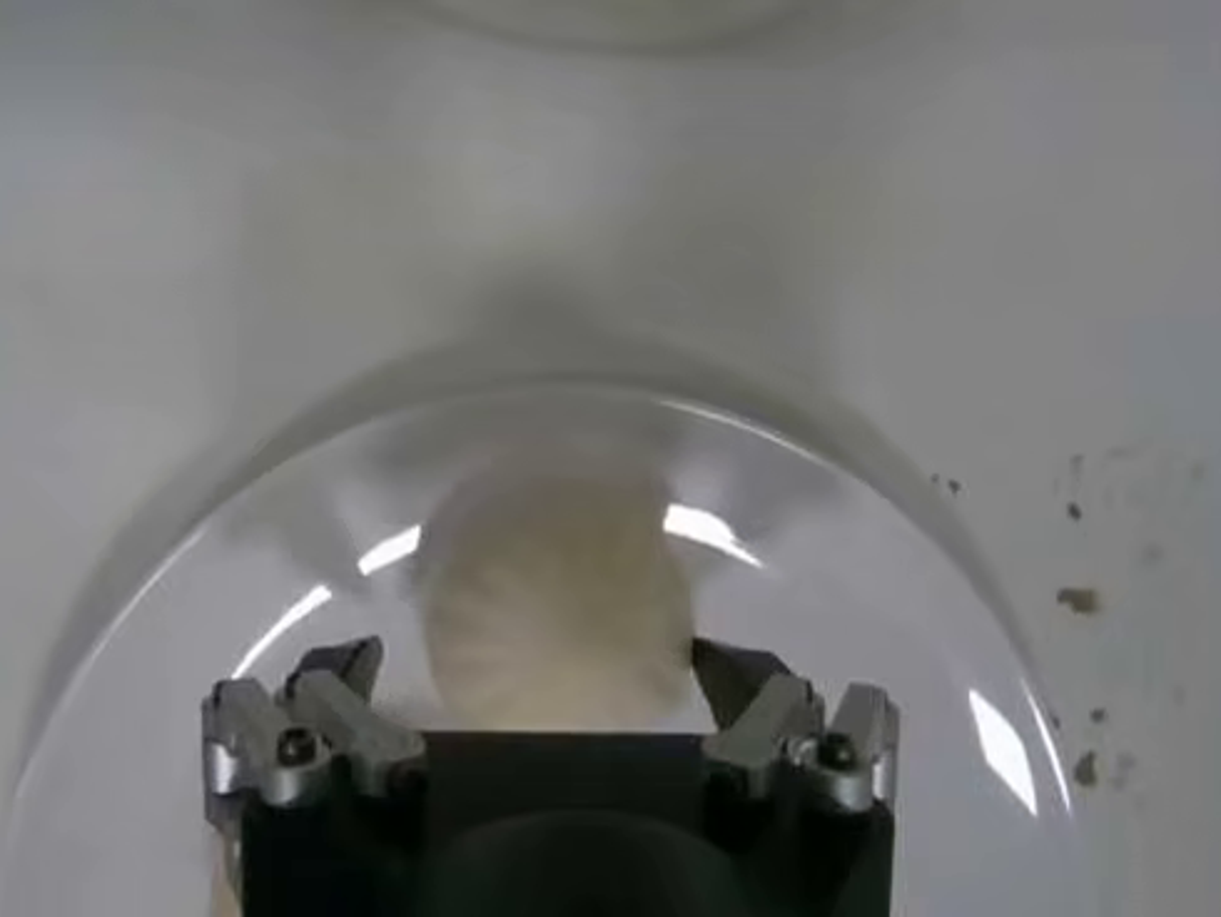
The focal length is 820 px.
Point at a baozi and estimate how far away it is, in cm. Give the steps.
Position in the image: (549, 599)
Endpoints: (414, 596), (691, 596)
Span in the image = 691 - 414 = 277 px
Physical span ≈ 8.4 cm
Distance from the camera = focal length * physical span / span in the image = 820 * 8.4 / 277 = 24.9 cm
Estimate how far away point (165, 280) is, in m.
0.25
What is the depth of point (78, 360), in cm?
24.5
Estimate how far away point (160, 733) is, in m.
0.23
